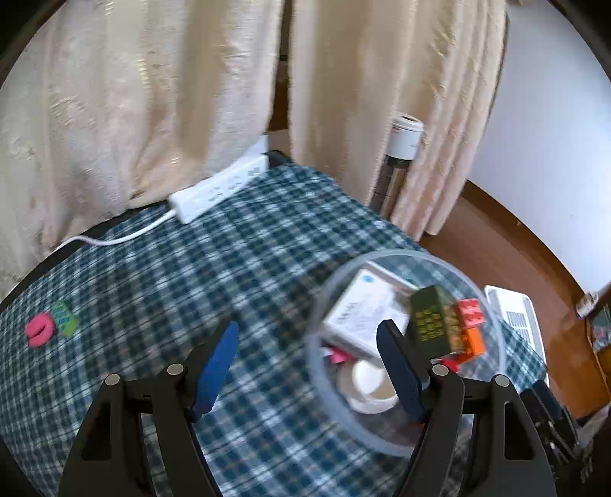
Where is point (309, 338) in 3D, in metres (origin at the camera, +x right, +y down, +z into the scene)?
(0.003, 0.068, 0.195)

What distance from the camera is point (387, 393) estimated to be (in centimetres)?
17.0

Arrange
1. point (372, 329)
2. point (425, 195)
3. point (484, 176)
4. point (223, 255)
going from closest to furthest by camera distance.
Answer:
point (372, 329) → point (223, 255) → point (425, 195) → point (484, 176)

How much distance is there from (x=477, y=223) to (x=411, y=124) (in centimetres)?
179.5

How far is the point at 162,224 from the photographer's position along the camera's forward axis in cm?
31.9

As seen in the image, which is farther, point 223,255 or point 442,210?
point 442,210

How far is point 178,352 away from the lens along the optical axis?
7.87 inches

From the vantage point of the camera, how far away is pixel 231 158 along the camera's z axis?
1.040ft

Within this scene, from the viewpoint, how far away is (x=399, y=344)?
87mm

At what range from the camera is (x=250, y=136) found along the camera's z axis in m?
0.311

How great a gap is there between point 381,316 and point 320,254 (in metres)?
0.127

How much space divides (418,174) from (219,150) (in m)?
0.730

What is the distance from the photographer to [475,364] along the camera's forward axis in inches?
8.01

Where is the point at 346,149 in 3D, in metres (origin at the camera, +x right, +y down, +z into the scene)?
(0.088, -0.238, 0.466)

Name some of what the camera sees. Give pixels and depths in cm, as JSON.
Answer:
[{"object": "tabletop", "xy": [229, 260], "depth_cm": 28.3}]

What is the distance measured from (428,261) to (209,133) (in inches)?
12.78

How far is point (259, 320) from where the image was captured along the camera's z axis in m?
0.233

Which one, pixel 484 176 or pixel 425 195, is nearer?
pixel 425 195
